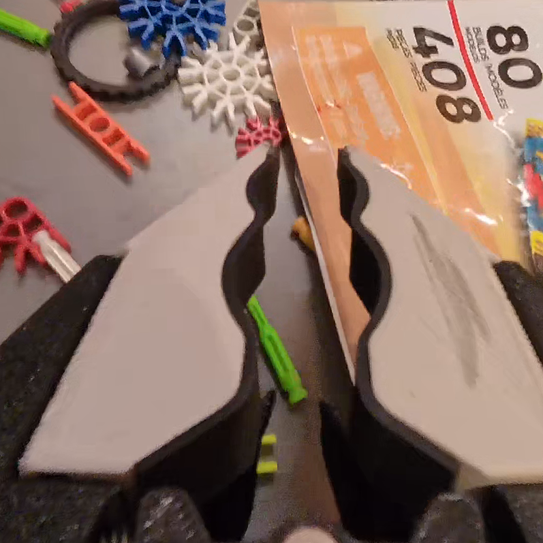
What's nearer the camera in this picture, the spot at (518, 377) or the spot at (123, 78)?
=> the spot at (518, 377)
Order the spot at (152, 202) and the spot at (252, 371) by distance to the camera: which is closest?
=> the spot at (252, 371)
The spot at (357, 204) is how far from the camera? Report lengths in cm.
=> 12.1 cm
